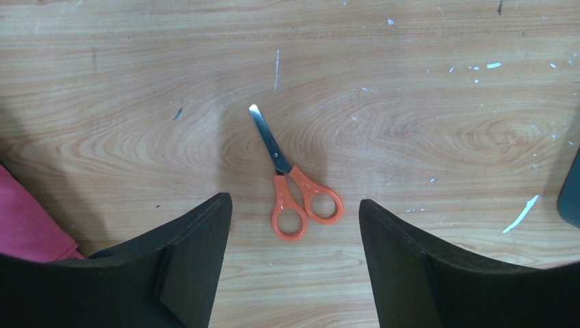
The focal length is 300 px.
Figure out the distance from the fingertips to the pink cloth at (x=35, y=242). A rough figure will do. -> About 135 mm.
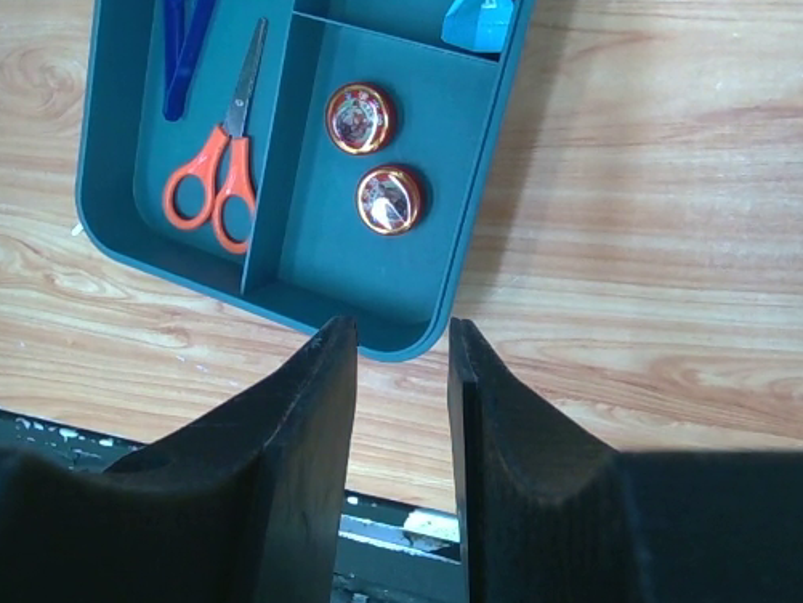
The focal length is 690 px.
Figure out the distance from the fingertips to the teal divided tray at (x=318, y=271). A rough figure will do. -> About 129 mm.
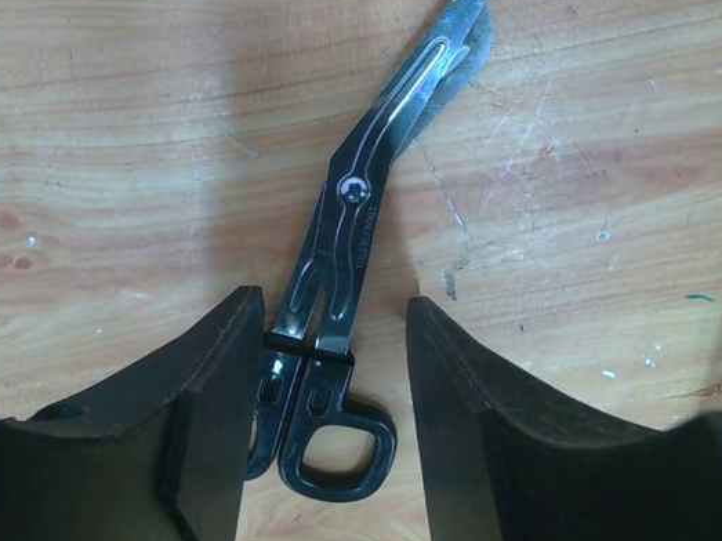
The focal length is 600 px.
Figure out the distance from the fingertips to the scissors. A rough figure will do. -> About 29 mm.
